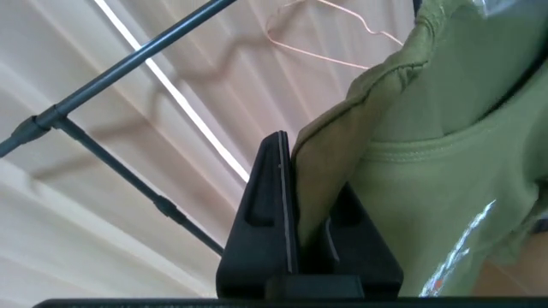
The camera is separated from the spot at pixel (55, 117) by 46.9 centimetres.
The distance of the spot at pixel (253, 118) from the spot at pixel (55, 117) is about 47.0 centimetres.
Looking through the camera, the spot at pixel (300, 109) is about 86.5 centimetres away.
The distance of the spot at pixel (128, 264) from the spot at pixel (297, 39) is about 92.8 centimetres.
The camera sees the spot at pixel (175, 59) at a depth of 63.7 centimetres.
